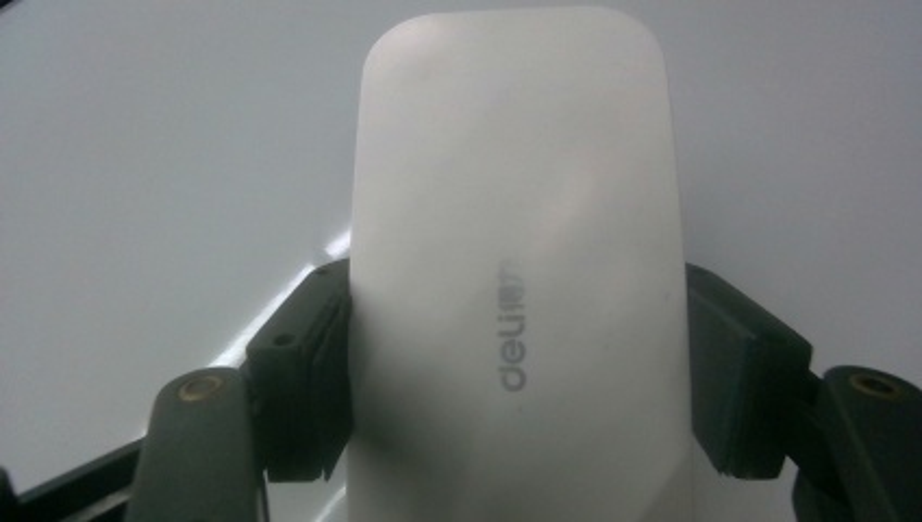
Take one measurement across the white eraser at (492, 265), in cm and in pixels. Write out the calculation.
Actual size ≈ 6.2 cm
Edges: (351, 265), (683, 265)
Size in the image = 683 − 351 = 332 px
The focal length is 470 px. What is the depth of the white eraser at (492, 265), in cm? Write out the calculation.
Distance from the camera = focal length × actual size / size in the image = 470 × 6.2 / 332 = 8.8 cm
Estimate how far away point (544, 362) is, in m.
0.09
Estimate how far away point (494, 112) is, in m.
0.09
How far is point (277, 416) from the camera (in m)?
0.07
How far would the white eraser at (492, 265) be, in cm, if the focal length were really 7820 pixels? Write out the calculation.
Distance from the camera = focal length × actual size / size in the image = 7820 × 6.2 / 332 = 146.0 cm
